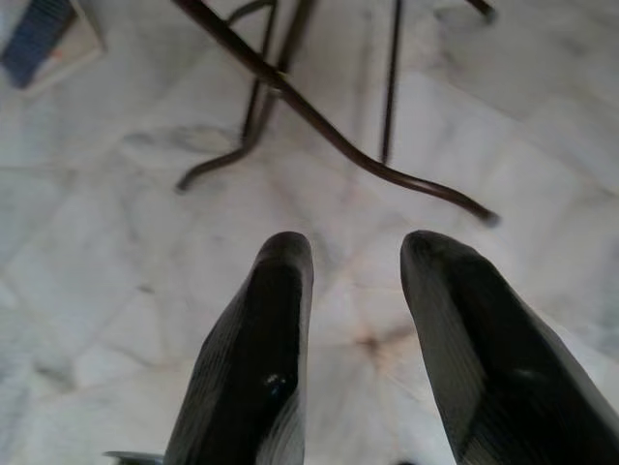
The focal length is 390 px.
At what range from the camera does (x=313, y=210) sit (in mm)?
814

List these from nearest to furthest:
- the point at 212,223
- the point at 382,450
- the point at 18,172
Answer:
the point at 382,450 → the point at 212,223 → the point at 18,172

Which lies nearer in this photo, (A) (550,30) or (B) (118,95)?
(A) (550,30)

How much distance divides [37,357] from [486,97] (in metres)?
1.130

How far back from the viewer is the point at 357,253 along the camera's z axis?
758 millimetres

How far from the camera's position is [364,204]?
31.25 inches

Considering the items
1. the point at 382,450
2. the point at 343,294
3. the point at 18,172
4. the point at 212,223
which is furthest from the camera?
the point at 18,172

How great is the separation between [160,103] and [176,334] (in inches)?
22.62

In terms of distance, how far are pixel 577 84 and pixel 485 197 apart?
0.343 metres

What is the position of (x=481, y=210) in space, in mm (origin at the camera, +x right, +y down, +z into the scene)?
(313, -37, 708)

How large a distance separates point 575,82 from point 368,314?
0.676m

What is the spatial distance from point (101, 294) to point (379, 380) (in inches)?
24.35

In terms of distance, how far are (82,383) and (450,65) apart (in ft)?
3.451

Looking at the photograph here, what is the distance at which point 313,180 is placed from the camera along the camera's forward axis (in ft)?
2.742

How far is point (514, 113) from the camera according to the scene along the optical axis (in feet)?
2.721

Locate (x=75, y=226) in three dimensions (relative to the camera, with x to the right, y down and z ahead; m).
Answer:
(-0.551, -0.011, 0.912)

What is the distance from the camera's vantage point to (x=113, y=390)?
795mm

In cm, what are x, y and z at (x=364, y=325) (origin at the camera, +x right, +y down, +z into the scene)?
(9.8, 17.2, 70.4)

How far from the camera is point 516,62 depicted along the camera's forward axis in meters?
0.857

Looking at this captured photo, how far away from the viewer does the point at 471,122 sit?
83.0 centimetres

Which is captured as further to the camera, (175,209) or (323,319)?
(175,209)

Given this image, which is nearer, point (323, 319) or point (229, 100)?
point (323, 319)

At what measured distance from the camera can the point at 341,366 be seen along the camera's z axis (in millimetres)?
689
